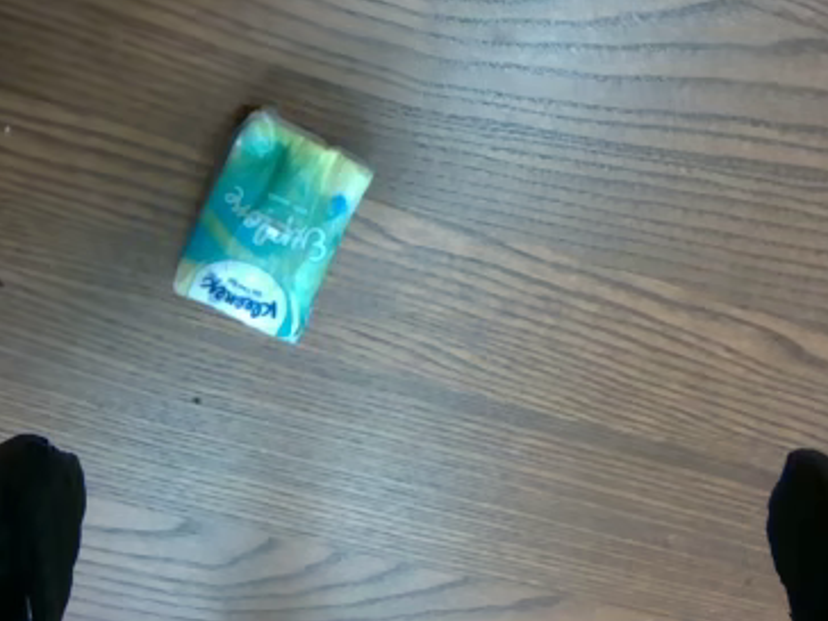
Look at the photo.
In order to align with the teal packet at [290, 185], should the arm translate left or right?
left
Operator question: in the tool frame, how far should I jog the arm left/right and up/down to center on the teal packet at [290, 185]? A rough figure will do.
0.04 m to the left / 0.03 m down
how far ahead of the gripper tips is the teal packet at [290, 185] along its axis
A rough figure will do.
0.17 m
